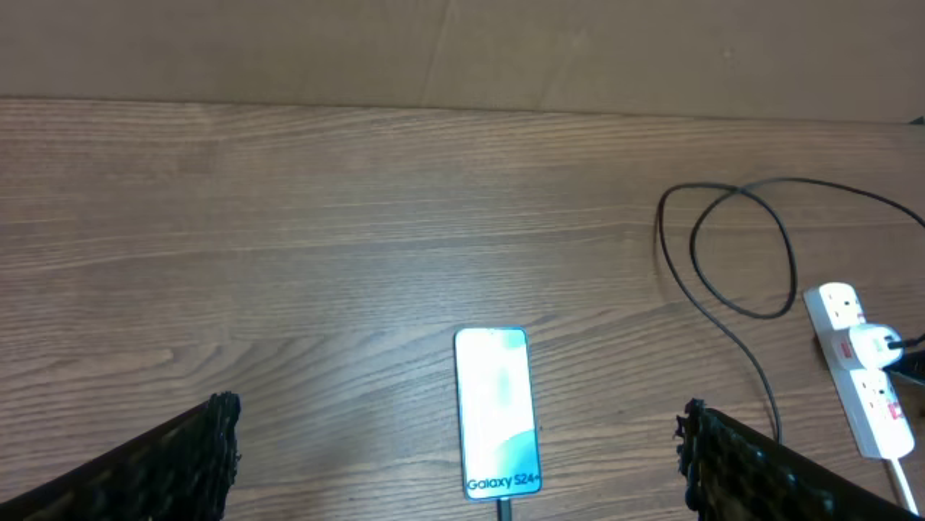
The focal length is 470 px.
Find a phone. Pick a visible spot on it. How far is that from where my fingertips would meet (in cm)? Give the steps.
Where the fingertips would meet: at (459, 427), depth ≈ 9.5 cm
Phone: at (502, 475), depth ≈ 44.1 cm
Forward = object depth − fingertip depth = 44.1 − 9.5 = 34.6 cm
Right of the fingertips ≈ 3.7 cm
Down from the fingertips ≈ 16.8 cm
Distance = √(forward² + right² + down²) = √(34.6² + 3.7² + 16.8²) = 38.6 cm
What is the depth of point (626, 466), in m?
0.480
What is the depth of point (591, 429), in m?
0.483
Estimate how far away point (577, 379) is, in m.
0.496
